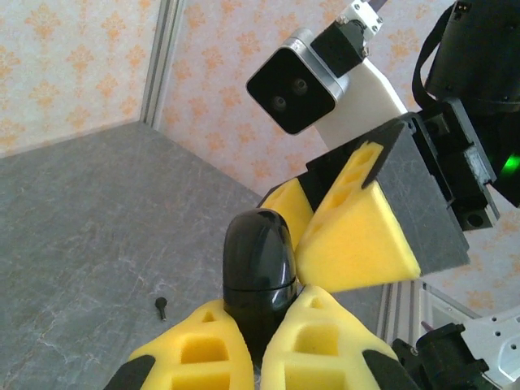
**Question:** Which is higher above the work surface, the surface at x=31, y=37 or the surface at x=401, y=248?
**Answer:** surface at x=401, y=248

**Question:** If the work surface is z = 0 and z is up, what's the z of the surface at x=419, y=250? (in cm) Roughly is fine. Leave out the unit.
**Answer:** 36

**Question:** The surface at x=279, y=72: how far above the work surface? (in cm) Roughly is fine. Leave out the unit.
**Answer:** 37

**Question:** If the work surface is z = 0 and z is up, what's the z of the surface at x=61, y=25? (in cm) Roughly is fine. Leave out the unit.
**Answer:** 22

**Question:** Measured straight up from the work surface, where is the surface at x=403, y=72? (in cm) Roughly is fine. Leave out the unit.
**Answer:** 36

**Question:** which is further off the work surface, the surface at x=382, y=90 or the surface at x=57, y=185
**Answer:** surface at x=382, y=90

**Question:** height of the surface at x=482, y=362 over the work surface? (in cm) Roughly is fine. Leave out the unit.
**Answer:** 16

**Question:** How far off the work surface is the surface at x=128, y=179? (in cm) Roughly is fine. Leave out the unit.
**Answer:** 0

